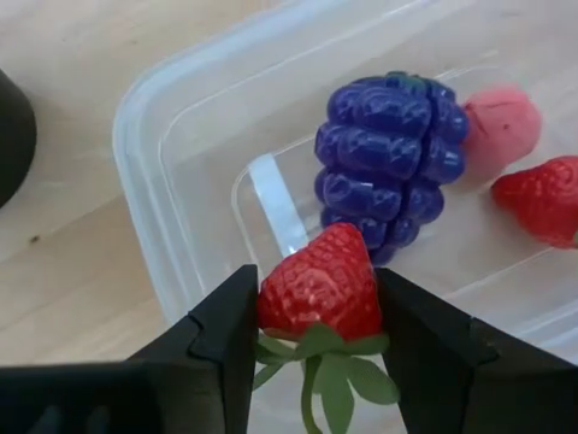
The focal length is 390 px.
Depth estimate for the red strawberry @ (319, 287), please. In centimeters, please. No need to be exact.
9 centimeters
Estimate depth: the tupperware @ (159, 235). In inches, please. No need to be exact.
6 inches
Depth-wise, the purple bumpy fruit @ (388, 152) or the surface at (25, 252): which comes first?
the purple bumpy fruit @ (388, 152)
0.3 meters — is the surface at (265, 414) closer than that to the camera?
yes
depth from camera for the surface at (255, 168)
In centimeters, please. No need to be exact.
16 centimeters
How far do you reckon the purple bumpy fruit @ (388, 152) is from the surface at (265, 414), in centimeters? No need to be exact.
10 centimeters
